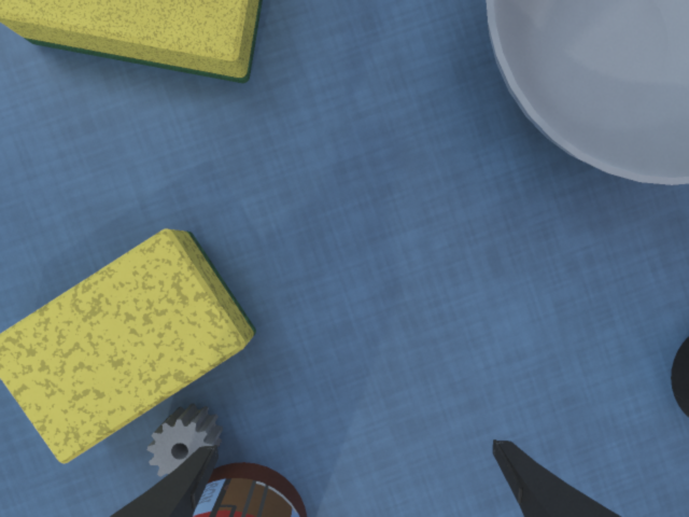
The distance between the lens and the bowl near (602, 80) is 0.214 metres.
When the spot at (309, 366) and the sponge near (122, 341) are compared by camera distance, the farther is the spot at (309, 366).
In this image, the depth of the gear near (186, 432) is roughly 0.195 metres.
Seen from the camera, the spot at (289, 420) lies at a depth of 0.217 metres.
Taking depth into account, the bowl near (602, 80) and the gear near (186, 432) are 0.273 metres apart.
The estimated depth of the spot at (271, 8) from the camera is 0.211 metres.
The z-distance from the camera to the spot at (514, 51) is 0.204 metres.
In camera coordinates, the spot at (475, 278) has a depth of 0.219 metres.
